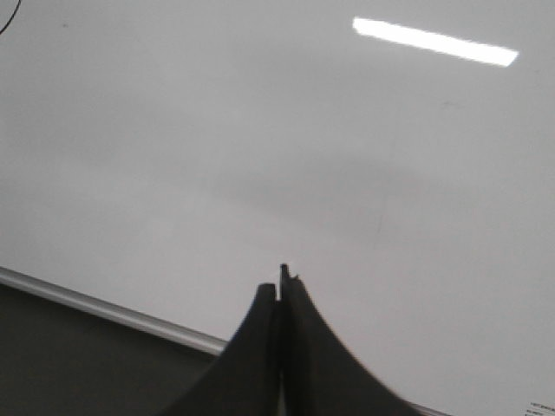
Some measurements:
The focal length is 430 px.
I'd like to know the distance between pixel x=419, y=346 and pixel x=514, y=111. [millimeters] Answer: Best guess: 196 mm.
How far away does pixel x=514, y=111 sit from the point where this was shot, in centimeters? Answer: Somewhere near 28.4 cm.
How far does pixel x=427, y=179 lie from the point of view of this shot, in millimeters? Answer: Pixel x=427, y=179 sits about 311 mm away.
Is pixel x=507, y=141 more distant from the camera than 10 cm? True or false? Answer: True.
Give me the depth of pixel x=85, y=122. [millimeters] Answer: Depth: 363 mm.
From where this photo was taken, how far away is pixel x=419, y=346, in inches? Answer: 13.9 in from the camera.
